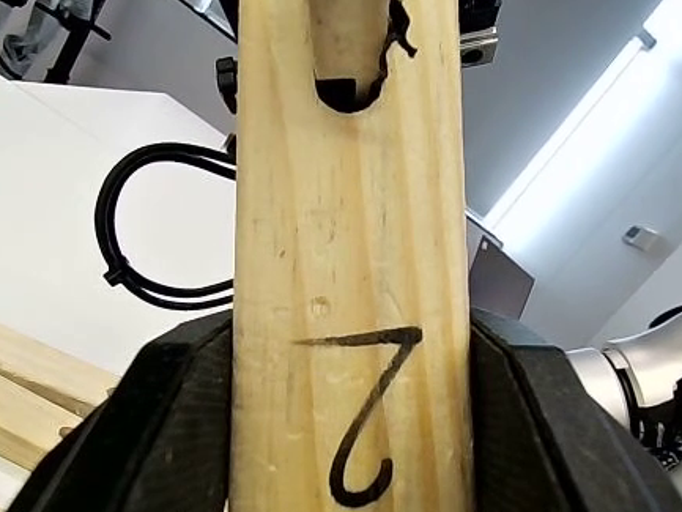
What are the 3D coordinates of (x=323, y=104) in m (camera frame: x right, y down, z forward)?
(-0.003, -0.026, 0.086)

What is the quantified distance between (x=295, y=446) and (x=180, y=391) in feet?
0.071

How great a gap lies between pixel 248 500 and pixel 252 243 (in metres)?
0.042

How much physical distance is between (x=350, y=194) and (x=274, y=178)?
0.044 feet

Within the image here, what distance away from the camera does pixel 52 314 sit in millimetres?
406

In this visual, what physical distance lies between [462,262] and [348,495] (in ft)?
0.140

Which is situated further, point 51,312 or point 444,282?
point 51,312

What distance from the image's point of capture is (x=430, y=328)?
0.258 feet

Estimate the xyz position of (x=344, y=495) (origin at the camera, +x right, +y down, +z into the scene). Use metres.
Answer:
(0.001, 0.038, 0.074)

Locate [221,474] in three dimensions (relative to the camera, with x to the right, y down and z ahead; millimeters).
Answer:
(-19, 35, 75)

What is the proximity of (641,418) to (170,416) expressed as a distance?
0.935 ft

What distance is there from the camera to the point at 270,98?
0.086 m

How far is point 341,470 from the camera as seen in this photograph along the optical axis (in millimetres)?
75

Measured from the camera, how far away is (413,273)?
0.264 ft

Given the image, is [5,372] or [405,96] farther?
[5,372]

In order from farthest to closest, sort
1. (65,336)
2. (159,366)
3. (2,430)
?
1. (65,336)
2. (2,430)
3. (159,366)

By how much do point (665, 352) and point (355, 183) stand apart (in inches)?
10.53

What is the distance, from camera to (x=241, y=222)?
3.33 inches

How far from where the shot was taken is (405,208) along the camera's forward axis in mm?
83

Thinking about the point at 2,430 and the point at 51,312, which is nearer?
the point at 2,430

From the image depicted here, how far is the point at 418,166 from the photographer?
3.30 inches

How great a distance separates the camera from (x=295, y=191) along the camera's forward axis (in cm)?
8.4

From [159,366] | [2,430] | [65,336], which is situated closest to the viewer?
[159,366]
